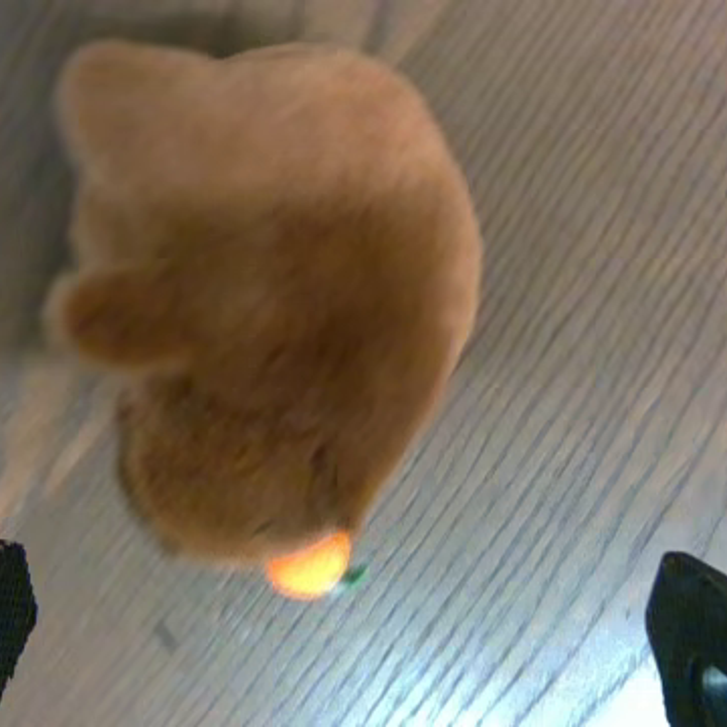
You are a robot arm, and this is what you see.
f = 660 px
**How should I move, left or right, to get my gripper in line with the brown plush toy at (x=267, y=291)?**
Left

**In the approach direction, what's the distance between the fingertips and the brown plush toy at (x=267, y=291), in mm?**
Approx. 44 mm

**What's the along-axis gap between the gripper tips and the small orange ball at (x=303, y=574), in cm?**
Approx. 5.3 cm

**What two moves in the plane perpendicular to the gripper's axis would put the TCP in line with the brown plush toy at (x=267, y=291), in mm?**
12 mm to the left / 32 mm up

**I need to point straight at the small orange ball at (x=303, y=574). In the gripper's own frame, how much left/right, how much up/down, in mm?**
7 mm to the left / 44 mm down

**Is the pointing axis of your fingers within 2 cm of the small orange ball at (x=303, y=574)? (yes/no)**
No

